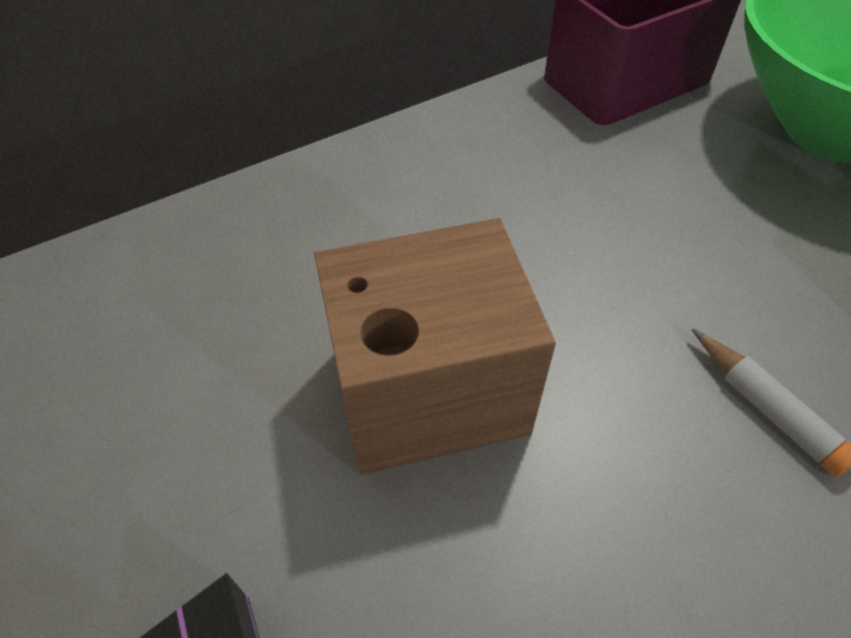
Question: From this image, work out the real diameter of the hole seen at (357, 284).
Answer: 9 mm

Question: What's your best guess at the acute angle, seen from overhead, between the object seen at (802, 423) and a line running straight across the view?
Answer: 56°

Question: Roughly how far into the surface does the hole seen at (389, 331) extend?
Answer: 28 mm

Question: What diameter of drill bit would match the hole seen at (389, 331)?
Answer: 23 mm

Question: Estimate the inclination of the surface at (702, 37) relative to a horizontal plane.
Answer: 90°

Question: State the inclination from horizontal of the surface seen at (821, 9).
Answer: 57°

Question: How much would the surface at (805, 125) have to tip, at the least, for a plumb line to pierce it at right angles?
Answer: 52°

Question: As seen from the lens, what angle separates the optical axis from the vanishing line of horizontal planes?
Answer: 53°

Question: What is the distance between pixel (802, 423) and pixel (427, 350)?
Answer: 185 mm

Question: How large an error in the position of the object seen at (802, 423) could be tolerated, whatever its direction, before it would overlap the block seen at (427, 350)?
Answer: 99 mm

